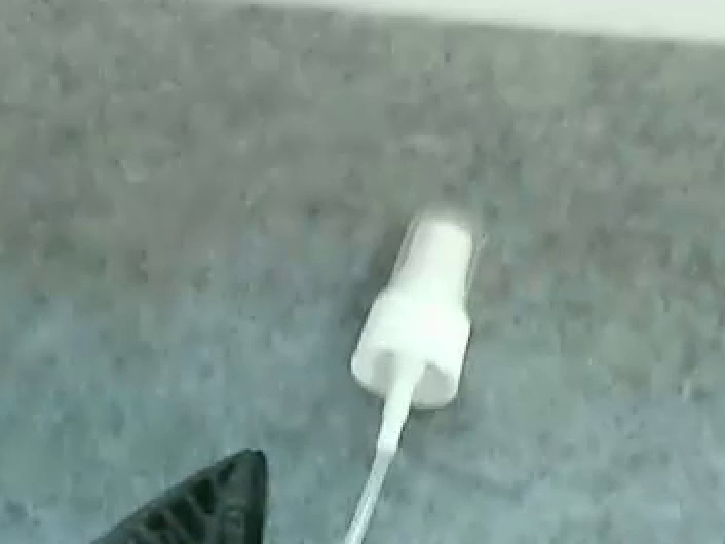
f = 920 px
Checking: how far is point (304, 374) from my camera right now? Estimated at 20.3 cm.
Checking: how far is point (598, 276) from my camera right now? Estimated at 21.1 cm.
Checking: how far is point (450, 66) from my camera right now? Estimated at 24.6 cm.
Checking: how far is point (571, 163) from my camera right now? Estimated at 22.7 cm.
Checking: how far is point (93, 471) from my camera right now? Estimated at 19.4 cm.
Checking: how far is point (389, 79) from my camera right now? Estimated at 24.5 cm.
